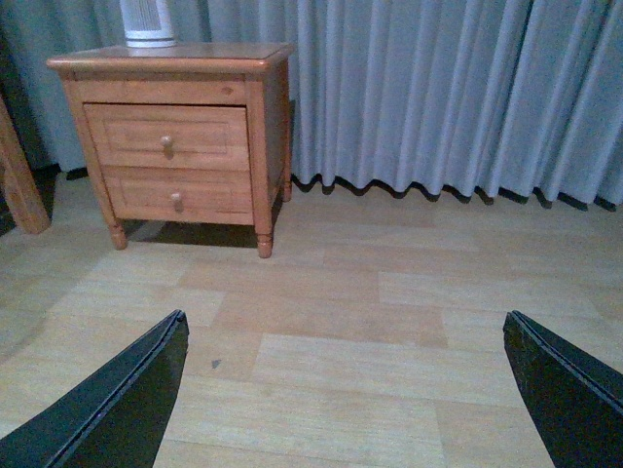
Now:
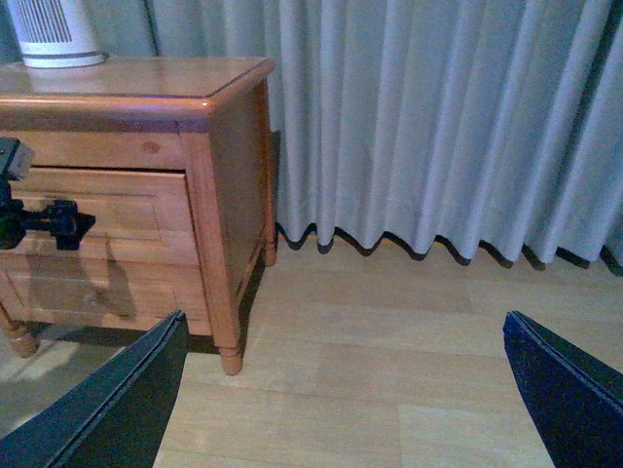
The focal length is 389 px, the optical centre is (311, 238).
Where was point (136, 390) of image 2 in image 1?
on the gripper
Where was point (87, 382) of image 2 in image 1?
on the gripper
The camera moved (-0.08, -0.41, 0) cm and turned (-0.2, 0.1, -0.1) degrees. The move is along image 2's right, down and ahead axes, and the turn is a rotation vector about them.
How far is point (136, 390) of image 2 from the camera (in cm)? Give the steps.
Same point in image 1: it moves with the camera, so can't triangulate
Depth: about 7.6 cm
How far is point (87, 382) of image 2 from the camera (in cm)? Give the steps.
Same point in image 1: it moves with the camera, so can't triangulate
Depth: about 7.3 cm
